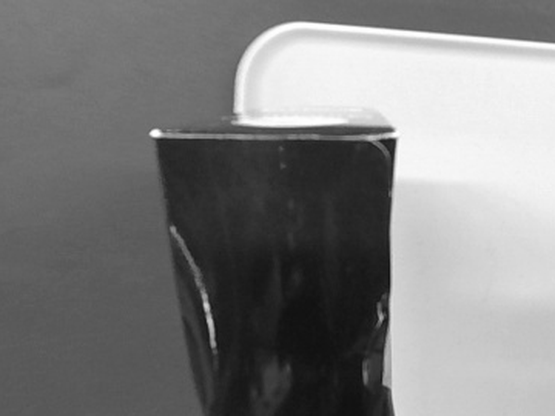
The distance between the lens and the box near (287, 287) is 11 centimetres.
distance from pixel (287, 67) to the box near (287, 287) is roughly 25 centimetres
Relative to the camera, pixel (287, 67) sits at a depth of 33 centimetres.
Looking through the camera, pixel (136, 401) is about 36 centimetres away.
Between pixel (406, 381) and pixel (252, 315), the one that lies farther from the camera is pixel (406, 381).
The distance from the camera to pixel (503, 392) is 34 centimetres.
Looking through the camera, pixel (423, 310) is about 34 centimetres away.
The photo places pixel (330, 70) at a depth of 33 centimetres.
